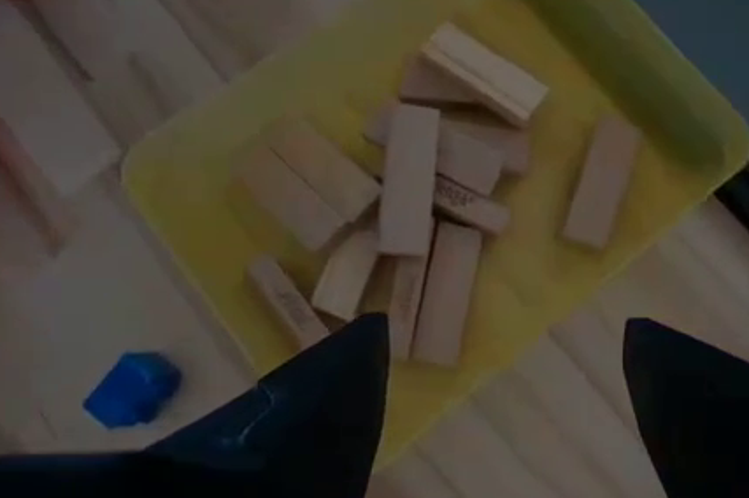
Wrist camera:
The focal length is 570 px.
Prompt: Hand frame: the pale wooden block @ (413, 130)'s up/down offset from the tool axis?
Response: Up 0.004 m.

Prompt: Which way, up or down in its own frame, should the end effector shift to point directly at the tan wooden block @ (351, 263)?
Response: Down.

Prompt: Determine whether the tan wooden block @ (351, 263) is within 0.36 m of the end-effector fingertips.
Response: Yep.

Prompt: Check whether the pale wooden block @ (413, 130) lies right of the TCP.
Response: Nope.

